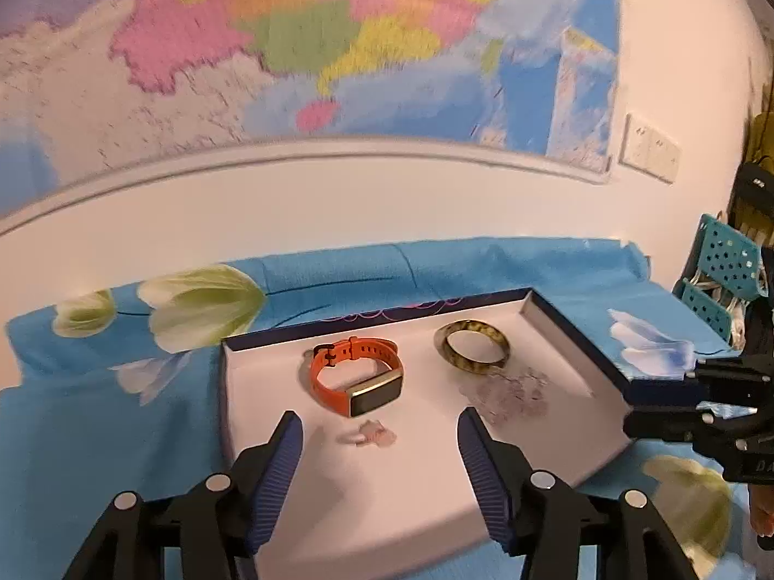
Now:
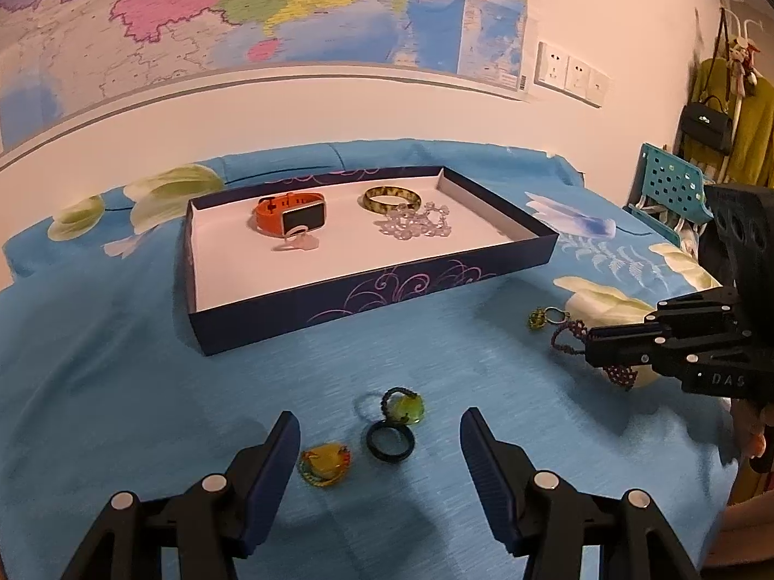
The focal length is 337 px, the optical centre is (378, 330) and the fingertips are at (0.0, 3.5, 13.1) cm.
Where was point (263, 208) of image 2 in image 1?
[320, 362]
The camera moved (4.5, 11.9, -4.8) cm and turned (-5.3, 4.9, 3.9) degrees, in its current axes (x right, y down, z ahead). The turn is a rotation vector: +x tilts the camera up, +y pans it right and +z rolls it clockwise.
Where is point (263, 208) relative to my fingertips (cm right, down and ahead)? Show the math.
Match in image 1: (320, 362)
Lens distortion: too large to triangulate
Depth: about 28.7 cm
Right of the camera: about -10.7 cm
Down from the camera: about -11.4 cm
Offset = (right, down, depth) - fingertips = (-10.7, -11.4, 28.7) - (0.0, 3.5, 13.1) = (-10.7, -14.9, 15.6) cm
Would the fingertips close on that exact spot? no
